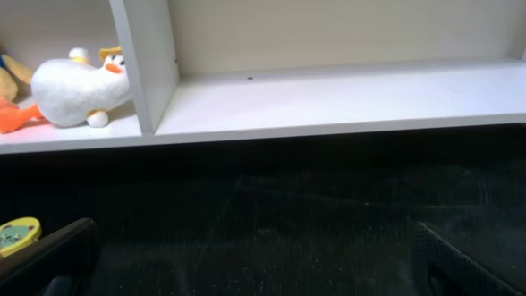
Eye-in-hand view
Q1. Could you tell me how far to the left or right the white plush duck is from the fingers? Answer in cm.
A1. Left: 17.1cm.

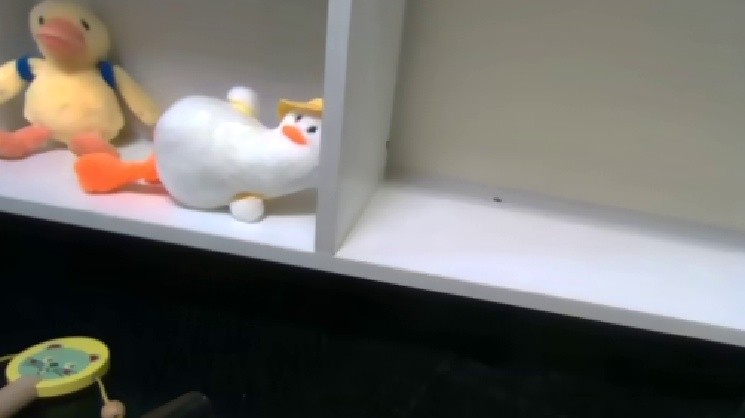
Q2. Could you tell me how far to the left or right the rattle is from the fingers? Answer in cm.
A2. Left: 23.7cm.

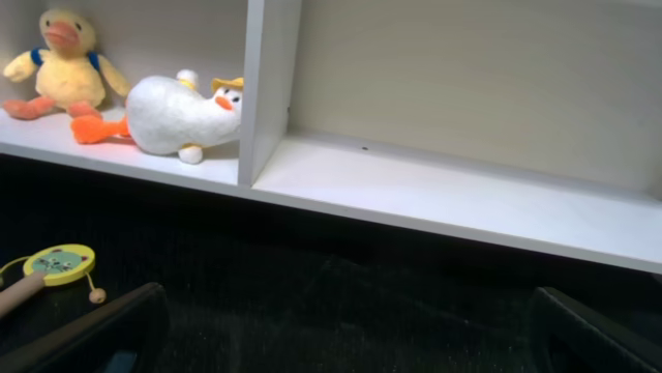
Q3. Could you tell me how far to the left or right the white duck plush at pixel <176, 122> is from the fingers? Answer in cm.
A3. Left: 14.7cm.

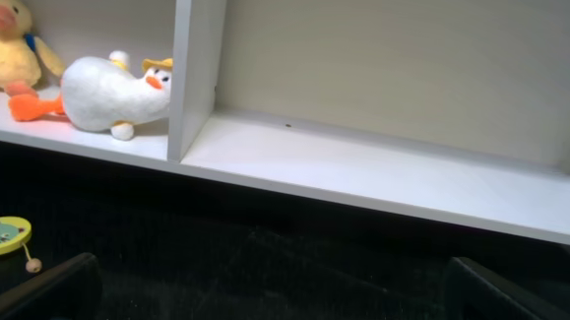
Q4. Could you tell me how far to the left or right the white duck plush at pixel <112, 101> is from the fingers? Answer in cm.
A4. Left: 14.3cm.

